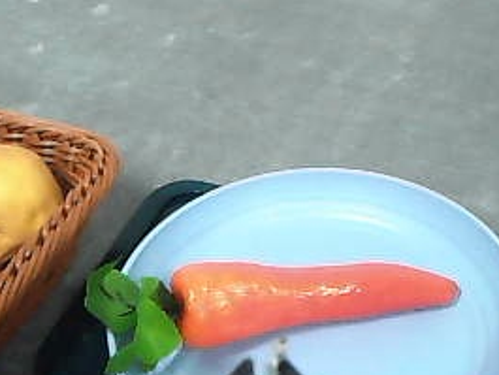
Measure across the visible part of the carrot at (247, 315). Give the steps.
Physical size: about 14.4 cm
Edges: (101, 318), (402, 312)
Size in pixels = sqrt((402 - 101)^2 + (318 - 312)^2) = 301 px
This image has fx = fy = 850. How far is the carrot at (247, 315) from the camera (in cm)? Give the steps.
Distance from the camera = focal length * physical size / size in pixels = 850 * 14.4 / 301 = 40.7 cm
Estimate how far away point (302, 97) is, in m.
0.58
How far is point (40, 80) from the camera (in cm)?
61.4
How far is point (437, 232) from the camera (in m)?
0.44
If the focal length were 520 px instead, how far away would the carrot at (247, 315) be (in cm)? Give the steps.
Distance from the camera = focal length * physical size / size in pixels = 520 * 14.4 / 301 = 24.9 cm
